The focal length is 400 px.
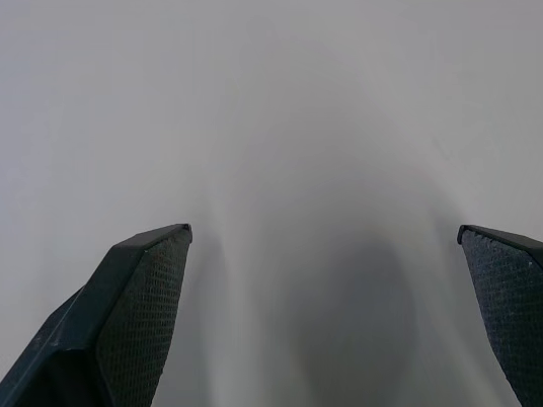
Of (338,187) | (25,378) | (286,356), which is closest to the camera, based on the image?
(25,378)

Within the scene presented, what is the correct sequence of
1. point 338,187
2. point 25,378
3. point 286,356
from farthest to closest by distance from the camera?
point 338,187 → point 286,356 → point 25,378

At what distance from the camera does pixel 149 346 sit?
0.07 m

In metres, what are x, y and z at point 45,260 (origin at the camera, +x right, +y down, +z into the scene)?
(-0.072, 0.018, 0.128)

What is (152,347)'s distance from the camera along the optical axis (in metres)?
0.08

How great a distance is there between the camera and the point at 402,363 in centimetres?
9.9

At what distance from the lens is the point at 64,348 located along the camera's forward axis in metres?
0.06

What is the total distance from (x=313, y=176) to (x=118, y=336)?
8.9 centimetres

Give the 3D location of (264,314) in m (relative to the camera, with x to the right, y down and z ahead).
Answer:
(-0.002, 0.031, 0.112)

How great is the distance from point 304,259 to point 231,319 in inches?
1.09

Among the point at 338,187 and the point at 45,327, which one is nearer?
the point at 45,327

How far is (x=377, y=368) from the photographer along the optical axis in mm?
100

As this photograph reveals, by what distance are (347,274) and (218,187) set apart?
5.4 cm

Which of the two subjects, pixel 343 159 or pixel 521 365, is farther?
pixel 343 159

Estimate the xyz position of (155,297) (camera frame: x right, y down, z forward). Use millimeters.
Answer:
(-23, 18, 78)

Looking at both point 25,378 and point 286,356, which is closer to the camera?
point 25,378

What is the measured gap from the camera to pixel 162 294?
8.2 centimetres

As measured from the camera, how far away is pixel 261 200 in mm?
135

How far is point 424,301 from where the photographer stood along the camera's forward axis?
4.26 inches

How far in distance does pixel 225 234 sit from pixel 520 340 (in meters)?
0.09

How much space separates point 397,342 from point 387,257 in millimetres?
25

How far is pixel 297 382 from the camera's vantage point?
0.331 ft
